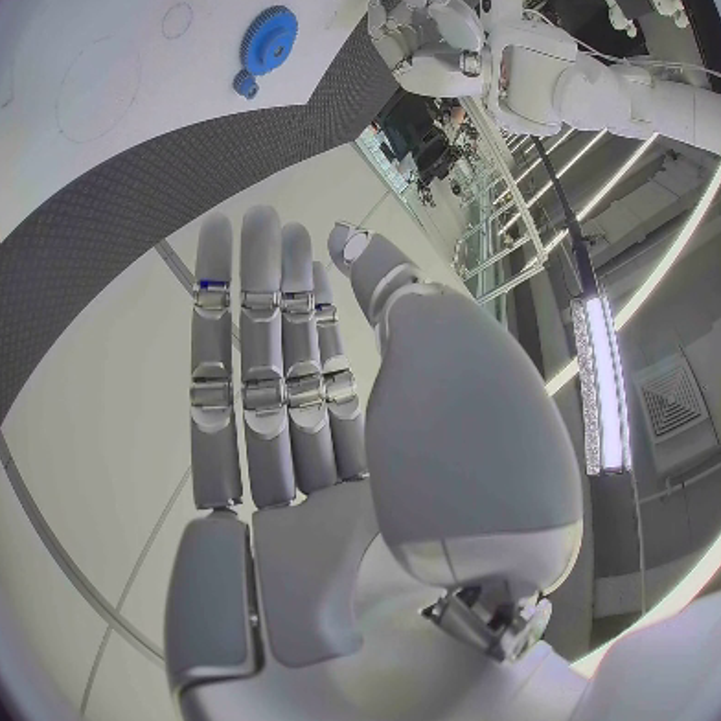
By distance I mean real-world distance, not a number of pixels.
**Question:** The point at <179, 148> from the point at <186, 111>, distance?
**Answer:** About 3.6 centimetres

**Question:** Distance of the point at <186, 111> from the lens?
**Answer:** About 14.1 centimetres

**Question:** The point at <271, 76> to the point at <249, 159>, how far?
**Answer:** About 12.4 centimetres

